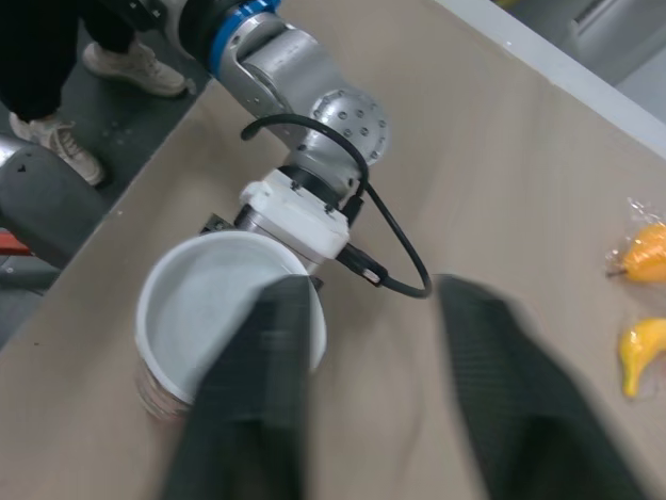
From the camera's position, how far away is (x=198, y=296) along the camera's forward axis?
136mm

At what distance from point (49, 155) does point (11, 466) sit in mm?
297

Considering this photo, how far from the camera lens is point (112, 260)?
0.273 metres

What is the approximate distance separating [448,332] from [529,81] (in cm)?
63.4

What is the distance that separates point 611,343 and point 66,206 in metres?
0.583

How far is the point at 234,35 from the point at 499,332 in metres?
0.245

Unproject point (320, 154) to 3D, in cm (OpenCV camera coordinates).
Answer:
(-0.7, -5.6, 24.3)

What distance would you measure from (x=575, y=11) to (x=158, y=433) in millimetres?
1305

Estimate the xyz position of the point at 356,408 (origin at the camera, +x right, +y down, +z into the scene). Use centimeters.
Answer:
(1.7, 11.4, 30.0)

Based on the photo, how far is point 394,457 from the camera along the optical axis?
0.296 meters

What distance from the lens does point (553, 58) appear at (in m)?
0.661

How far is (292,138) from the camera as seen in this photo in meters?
0.263

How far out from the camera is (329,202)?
237 mm

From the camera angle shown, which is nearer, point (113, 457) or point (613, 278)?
point (113, 457)

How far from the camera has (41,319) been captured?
0.243m

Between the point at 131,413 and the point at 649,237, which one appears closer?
the point at 131,413

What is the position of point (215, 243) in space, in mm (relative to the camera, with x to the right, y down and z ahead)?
(-39, -2, 140)

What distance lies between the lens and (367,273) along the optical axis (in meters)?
0.261

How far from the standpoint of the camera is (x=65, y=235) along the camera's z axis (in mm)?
426

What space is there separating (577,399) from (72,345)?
0.868ft

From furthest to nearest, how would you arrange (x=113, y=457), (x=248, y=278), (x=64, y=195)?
(x=64, y=195), (x=113, y=457), (x=248, y=278)

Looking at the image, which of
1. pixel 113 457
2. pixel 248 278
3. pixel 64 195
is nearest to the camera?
pixel 248 278
